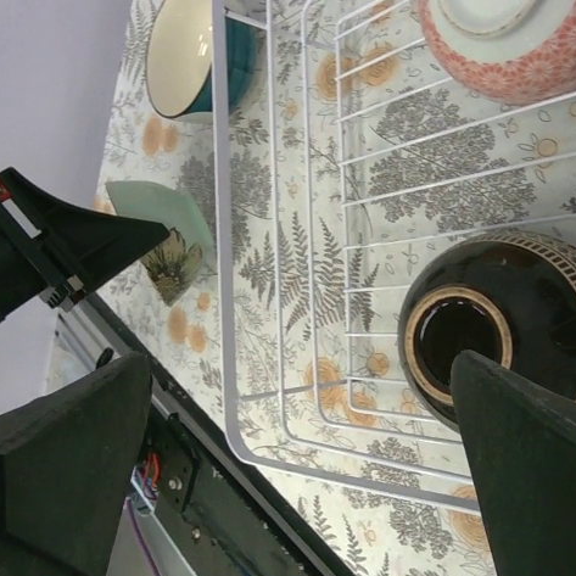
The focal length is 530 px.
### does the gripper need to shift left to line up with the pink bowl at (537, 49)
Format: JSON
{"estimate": false}

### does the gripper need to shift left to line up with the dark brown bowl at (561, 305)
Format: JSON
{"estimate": false}

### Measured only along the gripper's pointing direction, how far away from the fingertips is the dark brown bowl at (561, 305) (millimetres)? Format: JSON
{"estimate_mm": 60}

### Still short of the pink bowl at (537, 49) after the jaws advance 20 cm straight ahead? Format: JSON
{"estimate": false}

